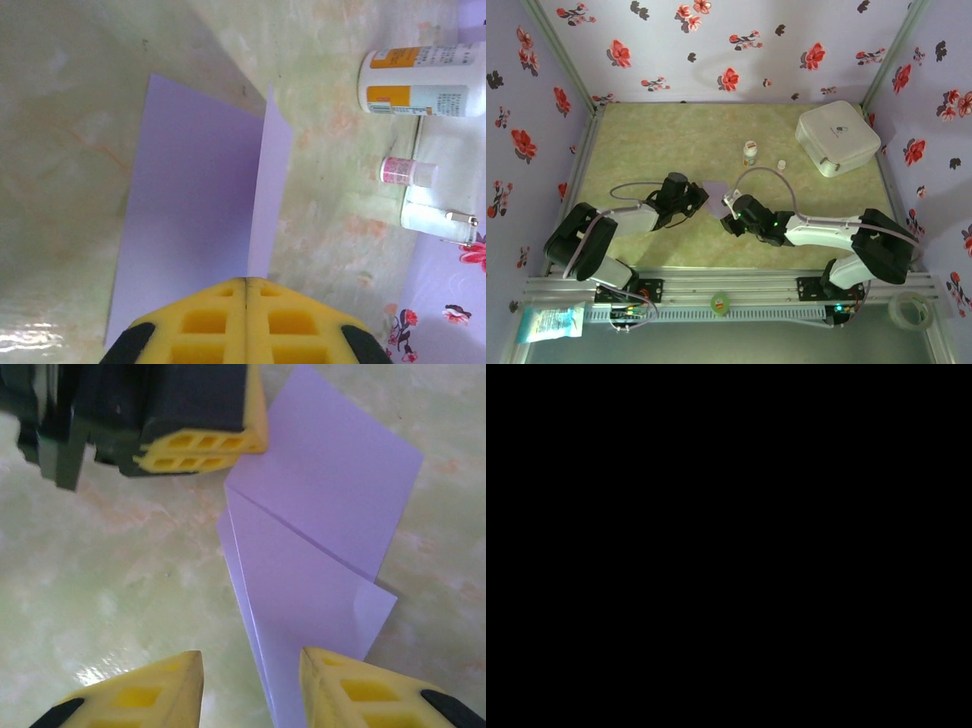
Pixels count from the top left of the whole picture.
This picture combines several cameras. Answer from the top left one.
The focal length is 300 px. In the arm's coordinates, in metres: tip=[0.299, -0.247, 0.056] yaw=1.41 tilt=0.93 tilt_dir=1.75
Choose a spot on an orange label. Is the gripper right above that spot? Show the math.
Orange label: at (389, 96)
Where the gripper would land: (165, 238)
Error right in the image ≈ 0.185 m
Error up in the image ≈ 0.062 m
Image right, in the arm's axes = (cos(yaw), sin(yaw)) = (cos(1.41), sin(1.41)) = (0.160, 0.987)
Image up, in the arm's axes = (-sin(yaw), cos(yaw)) = (-0.987, 0.160)
Move = error right × image right + error up × image up = 0.185 × (0.160, 0.987) + 0.062 × (-0.987, 0.160) = (-0.032, 0.193) m
Goal = tip + move = (0.299, -0.247) + (-0.032, 0.193) = (0.267, -0.054) m
Length of the move = √((-0.032)² + 0.193²) = 0.196 m
Lined up (within 0.02 m)? 0.196 ≥ 0.02, so no
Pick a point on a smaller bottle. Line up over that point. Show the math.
Smaller bottle: at (408, 171)
Where the gripper would land: (165, 238)
Error right in the image ≈ 0.277 m
Error up in the image ≈ -0.011 m, after correcting for the viewing angle (in raw pixels, the point is above the landing spot)
Image right, in the arm's axes = (cos(yaw), sin(yaw)) = (cos(1.41), sin(1.41)) = (0.160, 0.987)
Image up, in the arm's axes = (-sin(yaw), cos(yaw)) = (-0.987, 0.160)
Move = error right × image right + error up × image up = 0.277 × (0.160, 0.987) + (-0.011) × (-0.987, 0.160) = (0.055, 0.272) m
Goal = tip + move = (0.299, -0.247) + (0.055, 0.272) = (0.354, 0.025) m
Length of the move = √(0.055² + 0.272²) = 0.278 m
Lined up before the move (within 0.02 m)? 0.278 ≥ 0.02, so no
